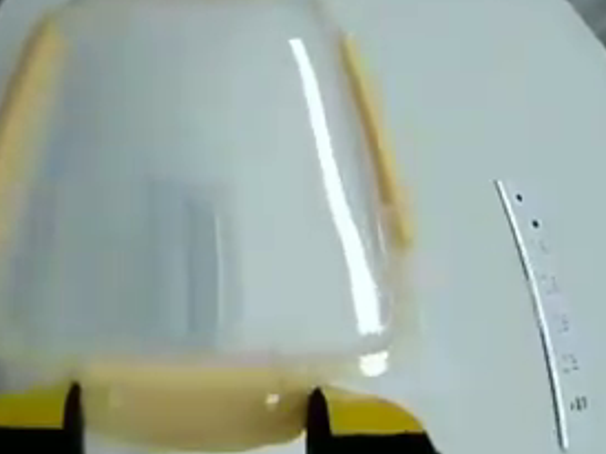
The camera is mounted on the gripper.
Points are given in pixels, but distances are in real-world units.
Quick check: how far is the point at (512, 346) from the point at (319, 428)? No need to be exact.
14 in.
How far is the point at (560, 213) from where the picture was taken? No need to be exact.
20 in.
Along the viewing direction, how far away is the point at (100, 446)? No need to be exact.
10 in.
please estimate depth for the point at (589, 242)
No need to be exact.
19 in.
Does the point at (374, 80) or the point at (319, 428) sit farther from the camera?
The point at (374, 80).
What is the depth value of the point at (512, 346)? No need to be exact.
15 in.
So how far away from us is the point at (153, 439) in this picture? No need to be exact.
4 in.
